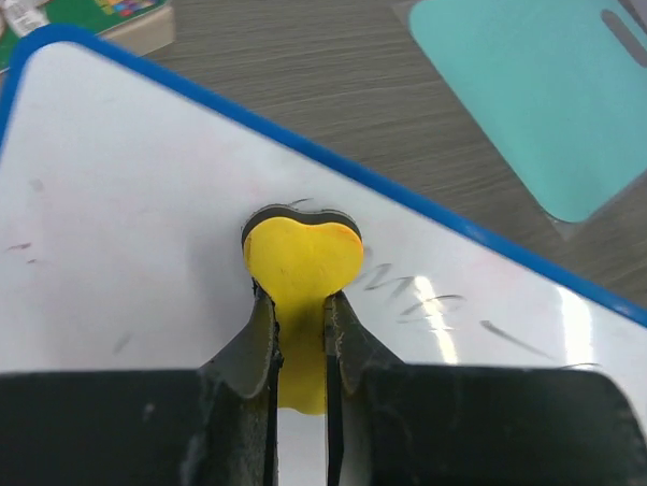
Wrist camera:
> Next, the distance between the yellow heart-shaped eraser at pixel (x=302, y=258) and pixel (x=551, y=153). Round it.
approx 14 inches
> Next, the distance between pixel (x=43, y=453) and pixel (x=16, y=355). Round it.
approx 6 inches
> Next, the distance between pixel (x=163, y=231) and pixel (x=420, y=69). Round it.
approx 12 inches
> Next, the distance between pixel (x=316, y=277) and pixel (x=246, y=24). Round it.
approx 11 inches
> What depth would a depth sensor at the camera report for the yellow heart-shaped eraser at pixel (x=302, y=258)? Round it.
About 5 inches from the camera.
> Estimate the camera's range to pixel (x=551, y=153). Round it.
15 inches.
> Please tell me the depth of pixel (x=316, y=277) as seen from the camera. Round it.
Looks like 5 inches.
> the depth at pixel (x=163, y=231)? Round it.
The camera is 6 inches from pixel (x=163, y=231).
